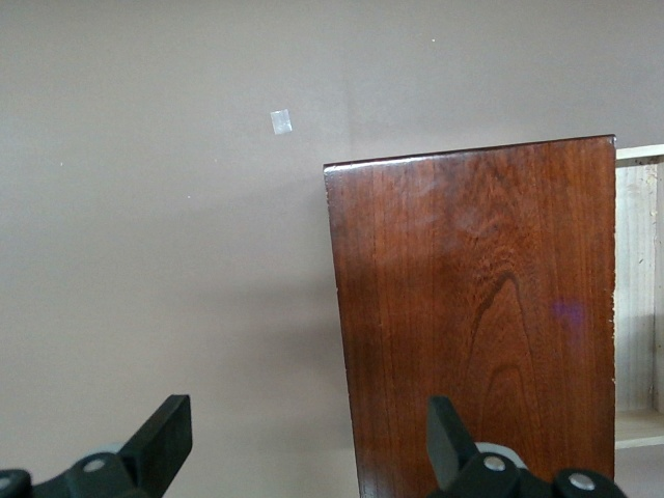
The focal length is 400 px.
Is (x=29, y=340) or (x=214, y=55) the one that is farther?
(x=29, y=340)

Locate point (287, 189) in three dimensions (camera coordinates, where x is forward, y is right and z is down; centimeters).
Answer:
(55.7, -6.5, -8.9)

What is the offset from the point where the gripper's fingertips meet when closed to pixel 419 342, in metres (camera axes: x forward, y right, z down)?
(0.210, 0.089, 0.021)

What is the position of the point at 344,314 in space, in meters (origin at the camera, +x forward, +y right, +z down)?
(0.370, 0.009, 0.056)

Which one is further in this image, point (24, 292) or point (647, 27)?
point (24, 292)

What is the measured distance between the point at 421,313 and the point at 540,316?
110mm

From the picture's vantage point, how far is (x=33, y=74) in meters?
0.533

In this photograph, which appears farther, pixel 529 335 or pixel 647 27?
pixel 647 27

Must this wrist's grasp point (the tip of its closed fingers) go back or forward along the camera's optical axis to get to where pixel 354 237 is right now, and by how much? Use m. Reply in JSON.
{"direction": "forward", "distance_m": 0.195}

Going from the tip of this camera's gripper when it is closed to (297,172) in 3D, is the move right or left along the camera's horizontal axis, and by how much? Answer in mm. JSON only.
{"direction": "left", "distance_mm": 42}

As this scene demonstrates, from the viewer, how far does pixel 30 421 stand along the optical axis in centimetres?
61.6

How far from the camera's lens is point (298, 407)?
0.610m

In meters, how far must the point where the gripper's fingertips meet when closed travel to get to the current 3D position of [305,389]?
0.464

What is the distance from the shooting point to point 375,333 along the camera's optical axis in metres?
0.373

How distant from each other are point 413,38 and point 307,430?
579mm

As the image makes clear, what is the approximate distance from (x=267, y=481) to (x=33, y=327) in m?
0.425

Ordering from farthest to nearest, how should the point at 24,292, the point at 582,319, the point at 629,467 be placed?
1. the point at 629,467
2. the point at 24,292
3. the point at 582,319

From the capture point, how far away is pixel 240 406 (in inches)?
24.01

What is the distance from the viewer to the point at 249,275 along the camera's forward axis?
0.577 meters

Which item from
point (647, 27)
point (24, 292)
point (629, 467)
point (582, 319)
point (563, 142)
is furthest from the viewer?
point (629, 467)

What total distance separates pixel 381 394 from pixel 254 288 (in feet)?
0.876

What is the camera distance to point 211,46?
0.527 m

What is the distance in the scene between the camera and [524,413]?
1.268 feet

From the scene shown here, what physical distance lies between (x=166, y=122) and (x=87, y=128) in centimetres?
10.9

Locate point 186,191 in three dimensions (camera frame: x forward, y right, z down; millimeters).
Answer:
(558, -207, -86)

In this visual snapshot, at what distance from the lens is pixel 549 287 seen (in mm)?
366

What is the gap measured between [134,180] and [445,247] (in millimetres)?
436
